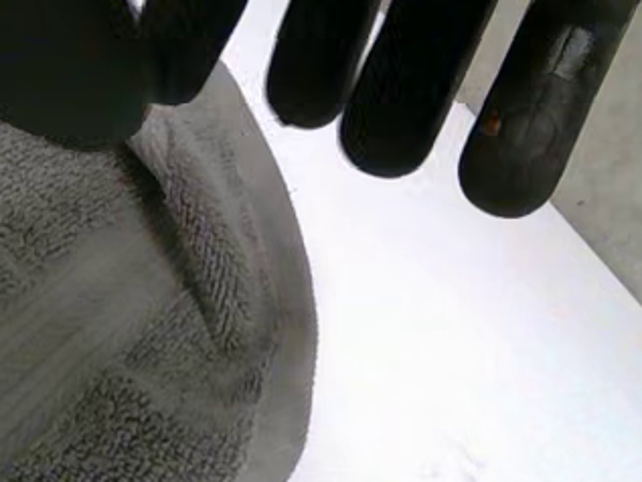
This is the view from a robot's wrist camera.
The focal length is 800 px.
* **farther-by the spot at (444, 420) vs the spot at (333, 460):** 7cm
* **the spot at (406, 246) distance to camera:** 44cm
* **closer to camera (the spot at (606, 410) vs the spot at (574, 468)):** The spot at (574, 468)
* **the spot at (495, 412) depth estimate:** 40cm
